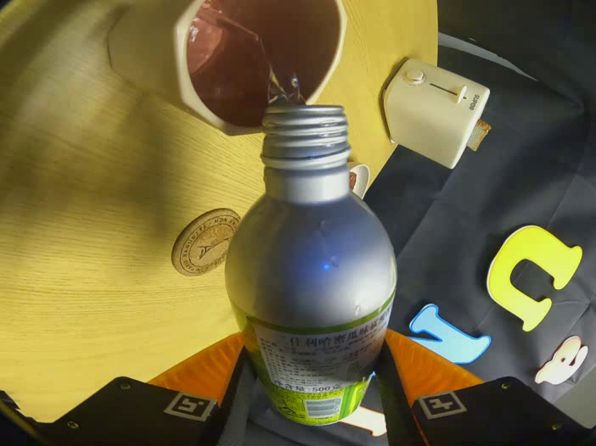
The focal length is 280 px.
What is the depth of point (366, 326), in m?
0.09
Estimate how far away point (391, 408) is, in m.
0.08
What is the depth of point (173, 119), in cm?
16.8
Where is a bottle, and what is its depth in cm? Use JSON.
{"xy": [310, 258], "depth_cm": 7.7}
